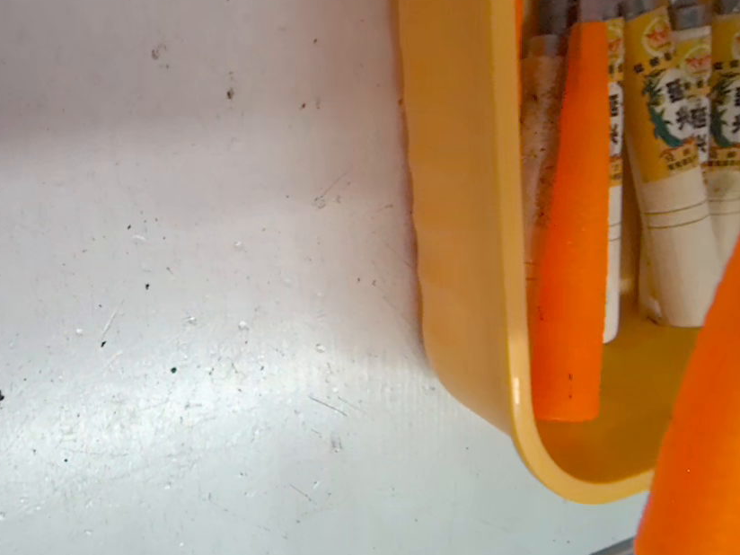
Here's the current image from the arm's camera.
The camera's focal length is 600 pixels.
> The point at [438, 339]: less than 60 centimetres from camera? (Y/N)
Y.
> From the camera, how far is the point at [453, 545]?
32.2 centimetres.
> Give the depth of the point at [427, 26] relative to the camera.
22.4 centimetres.
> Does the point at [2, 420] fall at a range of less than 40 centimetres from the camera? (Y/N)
Y.
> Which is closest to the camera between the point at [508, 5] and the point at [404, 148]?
The point at [508, 5].
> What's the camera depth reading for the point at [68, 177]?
18.8 centimetres.
